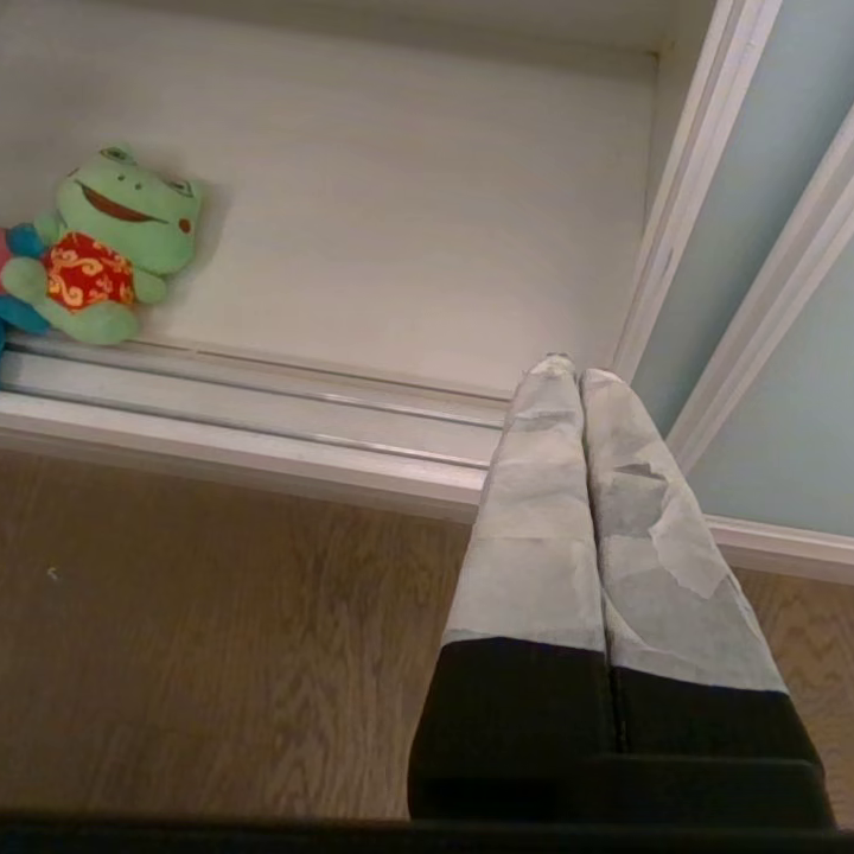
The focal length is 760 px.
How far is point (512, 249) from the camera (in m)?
0.821
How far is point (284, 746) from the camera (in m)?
0.687
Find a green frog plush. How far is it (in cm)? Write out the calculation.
Location: (101, 247)
Edge pixels: (46, 319), (155, 172)
Size in pixels = √((155 - 46)² + (319 - 172)²) = 183 px
Real size ≈ 17.1 cm
Distance = focal length × real size / size in pixels = 760 × 17.1 / 183 = 71.0 cm
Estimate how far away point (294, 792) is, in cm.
67.1
